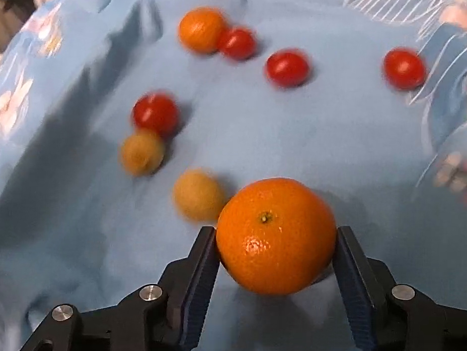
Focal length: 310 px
In which direction, rightward or leftward from the camera, would a sideways sweep of the yellow-green fruit @ (x=142, y=150) bring it into contact with the brighter orange round mandarin @ (x=277, y=232)?
Rightward
Turn the picture a quarter turn clockwise: would the brighter orange round mandarin @ (x=277, y=232) be below or above the yellow-green fruit @ (x=142, y=150)?
Below
When rendering a z-buffer whose values increase with distance from the camera, which has the smaller value, the yellow-green fruit @ (x=142, y=150) or the brighter orange round mandarin @ (x=277, y=232)?
The brighter orange round mandarin
